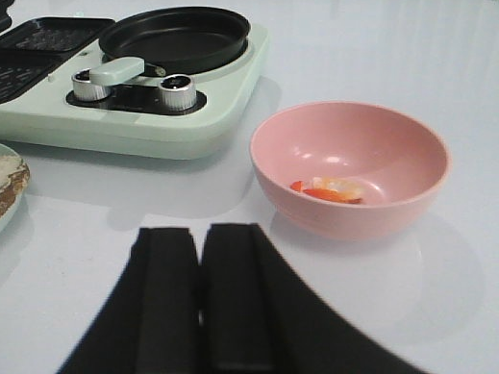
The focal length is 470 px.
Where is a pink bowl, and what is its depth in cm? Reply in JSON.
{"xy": [351, 166], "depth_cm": 38.5}
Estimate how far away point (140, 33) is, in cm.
56.8
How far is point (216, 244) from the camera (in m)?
0.107
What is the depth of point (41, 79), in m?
0.483
